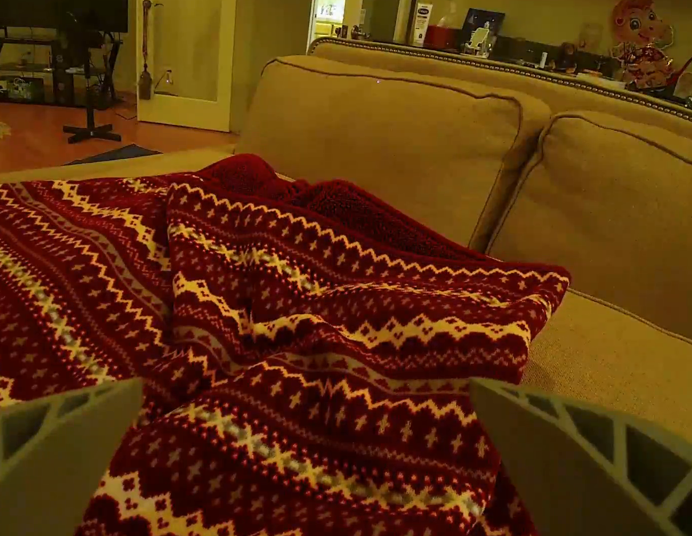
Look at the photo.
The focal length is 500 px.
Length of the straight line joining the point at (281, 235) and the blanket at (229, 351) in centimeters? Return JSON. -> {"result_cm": 14.0}
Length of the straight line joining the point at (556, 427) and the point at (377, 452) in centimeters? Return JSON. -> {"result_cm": 25.2}
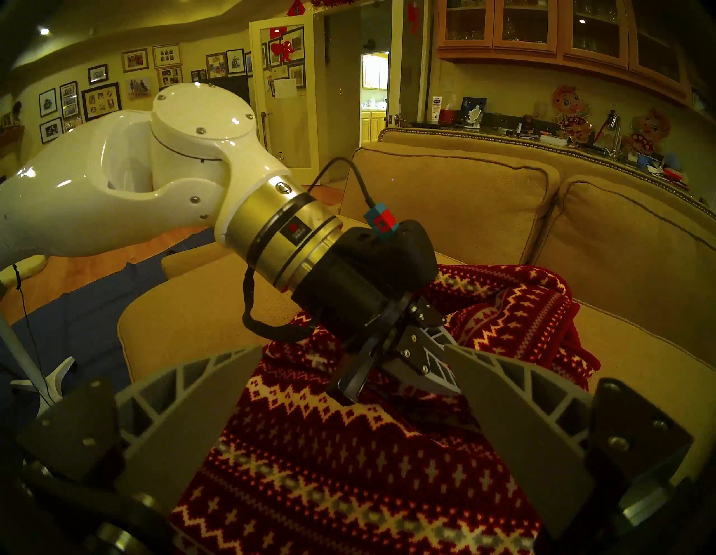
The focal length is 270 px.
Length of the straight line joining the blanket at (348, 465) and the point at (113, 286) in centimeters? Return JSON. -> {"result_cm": 225.5}
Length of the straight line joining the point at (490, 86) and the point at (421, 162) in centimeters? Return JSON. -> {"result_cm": 171.4}
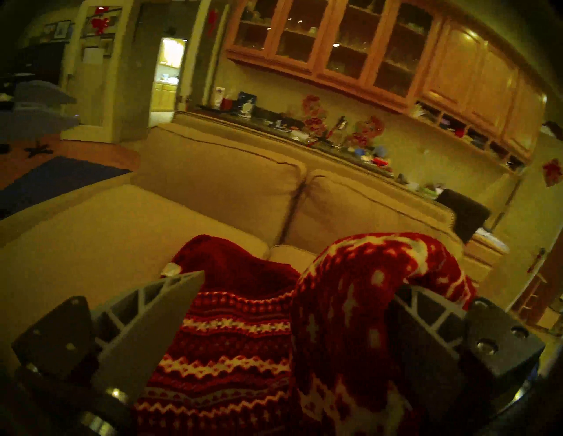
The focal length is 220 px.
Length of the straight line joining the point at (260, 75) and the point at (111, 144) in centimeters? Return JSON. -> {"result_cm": 240.9}
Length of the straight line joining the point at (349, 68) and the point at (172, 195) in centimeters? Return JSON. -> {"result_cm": 177.2}
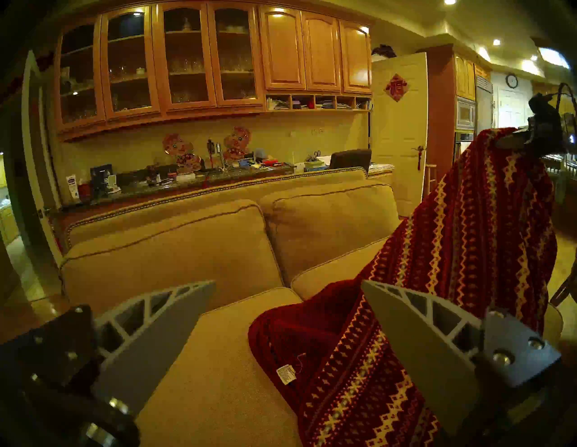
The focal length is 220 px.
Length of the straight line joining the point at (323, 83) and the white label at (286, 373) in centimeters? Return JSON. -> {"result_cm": 240.2}
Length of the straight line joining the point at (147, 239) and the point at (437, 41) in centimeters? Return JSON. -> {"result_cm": 403.4}
